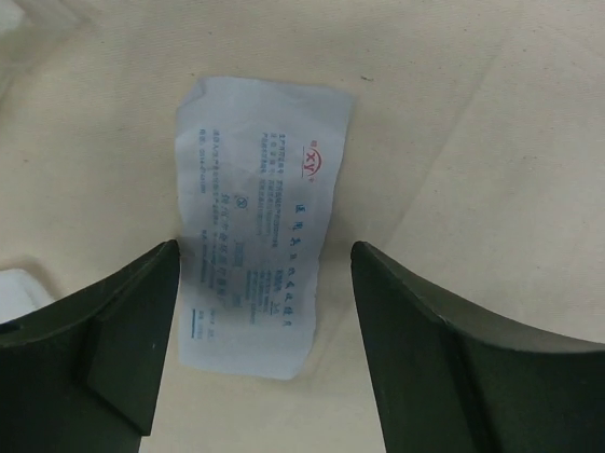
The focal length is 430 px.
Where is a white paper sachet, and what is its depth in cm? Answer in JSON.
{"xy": [258, 142], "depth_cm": 13.9}
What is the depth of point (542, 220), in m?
0.149
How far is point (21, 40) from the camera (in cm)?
12.1
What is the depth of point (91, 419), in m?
0.077
